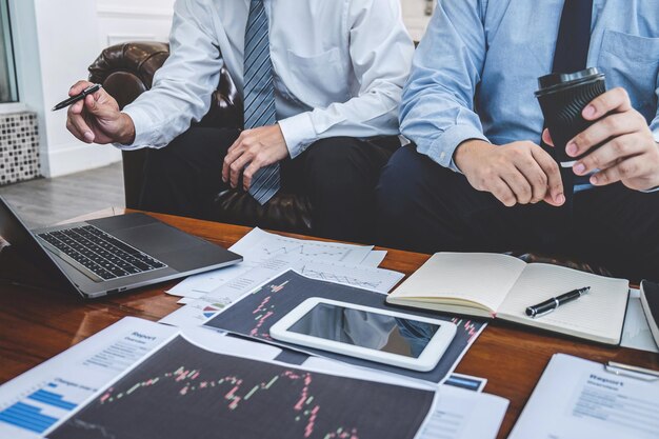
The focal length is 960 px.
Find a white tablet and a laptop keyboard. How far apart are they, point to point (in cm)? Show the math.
White tablet: at (366, 333), depth ≈ 103.5 cm
Laptop keyboard: at (101, 252), depth ≈ 127.1 cm
Gap in the image plane ≈ 35.0 cm
Depth gap = 127.1 − 103.5 = 23.6 cm
Distance = √(gap in the image plane² + depth gap²) = √(35.0² + 23.6²) = 42.2 cm
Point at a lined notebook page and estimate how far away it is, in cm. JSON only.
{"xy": [463, 278], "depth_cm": 115.8}
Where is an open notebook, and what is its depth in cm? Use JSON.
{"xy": [517, 293], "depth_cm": 113.0}
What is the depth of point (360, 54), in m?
1.801
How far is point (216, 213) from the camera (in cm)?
181.9
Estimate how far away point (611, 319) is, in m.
1.070
